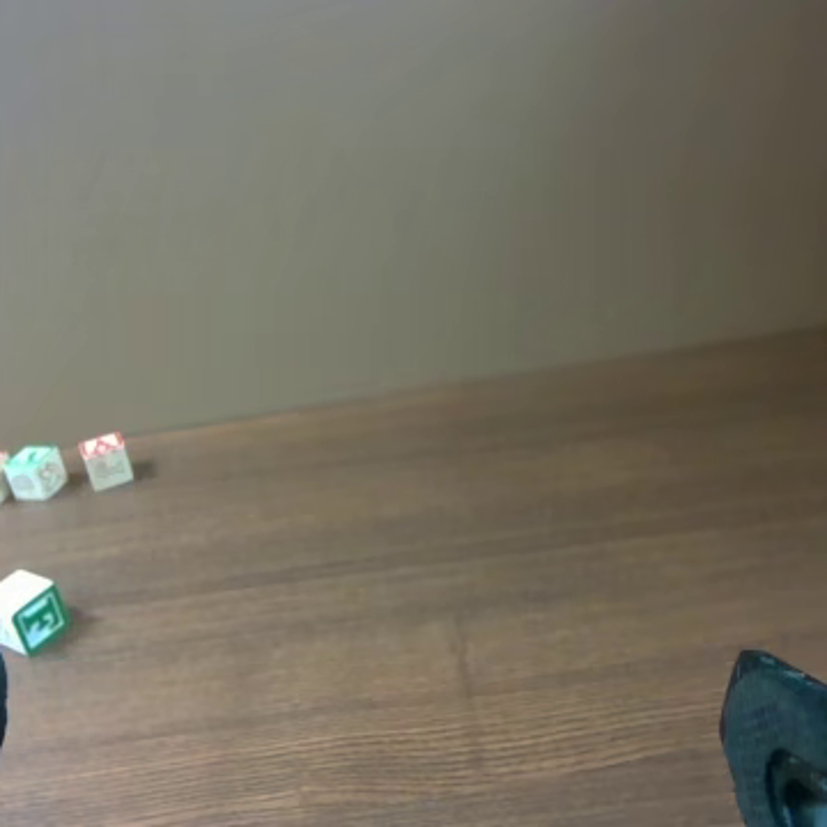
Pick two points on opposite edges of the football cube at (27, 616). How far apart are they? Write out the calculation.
Physical size ≈ 4.3 cm
Opposite edges: (3, 580), (46, 645)
Size in the image = √((46 − 3)² + (645 − 580)²) = 78 px
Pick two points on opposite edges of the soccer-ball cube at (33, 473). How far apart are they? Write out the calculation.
Physical size ≈ 4.0 cm
Opposite edges: (8, 473), (65, 473)
Size in the image = 65 − 8 = 57 px
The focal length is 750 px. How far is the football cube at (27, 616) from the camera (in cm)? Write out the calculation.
Depth = focal length × physical size / size in the image = 750 × 4.3 / 78 = 41.3 cm
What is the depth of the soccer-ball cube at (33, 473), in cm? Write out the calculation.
Depth = focal length × physical size / size in the image = 750 × 4.0 / 57 = 52.6 cm
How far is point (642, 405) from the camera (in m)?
0.57
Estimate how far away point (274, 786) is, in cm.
30.4
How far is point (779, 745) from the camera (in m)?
0.08
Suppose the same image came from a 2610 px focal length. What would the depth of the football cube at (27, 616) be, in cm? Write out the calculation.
Depth = focal length × physical size / size in the image = 2610 × 4.3 / 78 = 143.9 cm
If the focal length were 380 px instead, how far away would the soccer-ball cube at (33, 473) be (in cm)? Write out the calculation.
Depth = focal length × physical size / size in the image = 380 × 4.0 / 57 = 26.7 cm
